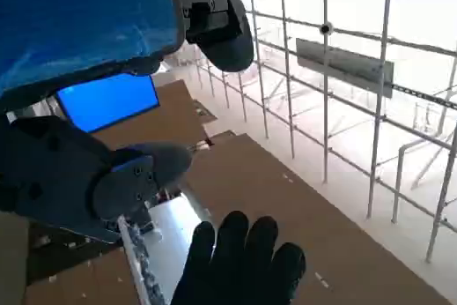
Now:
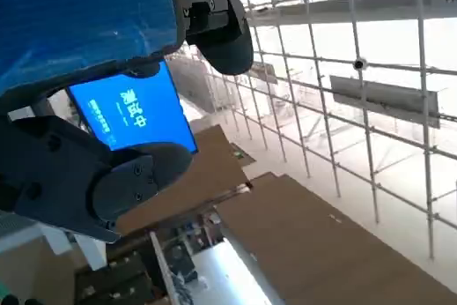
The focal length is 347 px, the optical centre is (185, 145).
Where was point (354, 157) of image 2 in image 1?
[311, 120]
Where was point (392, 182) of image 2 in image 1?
[342, 146]
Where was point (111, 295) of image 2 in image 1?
[66, 245]
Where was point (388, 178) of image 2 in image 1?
[340, 142]
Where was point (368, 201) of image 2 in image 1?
[319, 163]
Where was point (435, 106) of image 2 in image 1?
[390, 76]
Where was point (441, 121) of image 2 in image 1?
[394, 91]
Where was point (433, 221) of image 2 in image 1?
[374, 184]
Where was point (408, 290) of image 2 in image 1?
[345, 245]
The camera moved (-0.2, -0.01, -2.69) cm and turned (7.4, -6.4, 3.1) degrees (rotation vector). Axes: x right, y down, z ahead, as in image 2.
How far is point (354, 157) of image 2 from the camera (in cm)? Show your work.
Match in image 1: (311, 120)
Lens distortion: small
Corrected for the turn = (311, 120) rotated by (-7.4, 6.4, -3.1) degrees = (356, 157)
Disparity in x = 356 − 354 = 2 px, too small to triangulate
Depth ≈ 365.0 cm
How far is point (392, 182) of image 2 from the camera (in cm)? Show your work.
Match in image 1: (342, 146)
Lens distortion: small
Corrected for the turn = (342, 146) rotated by (-7.4, 6.4, -3.1) degrees = (394, 182)
Disparity in x = 394 − 392 = 2 px, too small to triangulate
Depth ≈ 322.3 cm
